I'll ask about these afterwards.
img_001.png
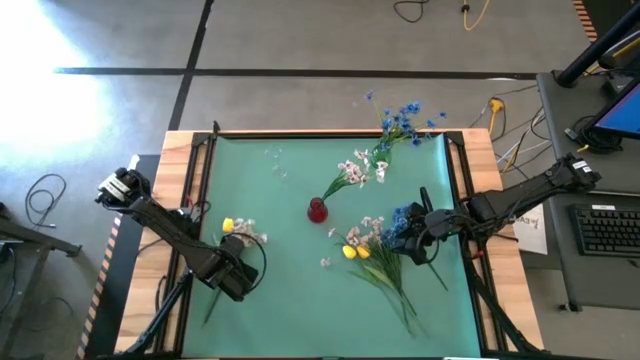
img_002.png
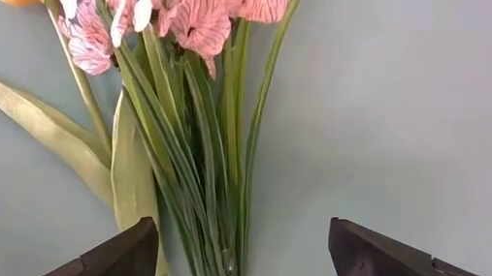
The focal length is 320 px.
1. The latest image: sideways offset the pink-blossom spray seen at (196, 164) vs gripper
left: 18 mm
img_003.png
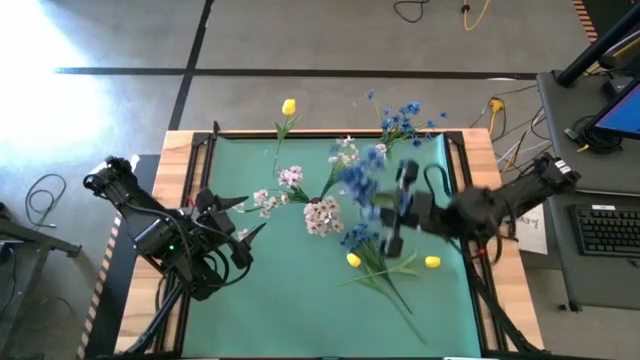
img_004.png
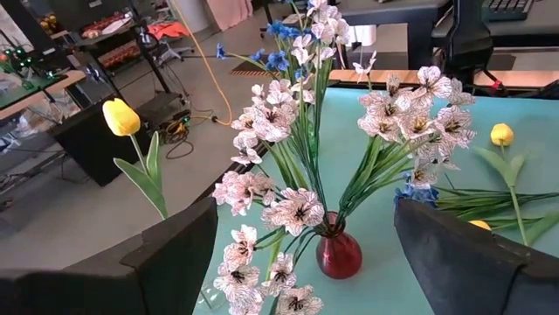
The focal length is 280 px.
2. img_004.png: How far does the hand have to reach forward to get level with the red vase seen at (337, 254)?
235 mm
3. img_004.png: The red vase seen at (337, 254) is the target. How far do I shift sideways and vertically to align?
right: 68 mm, then down: 206 mm
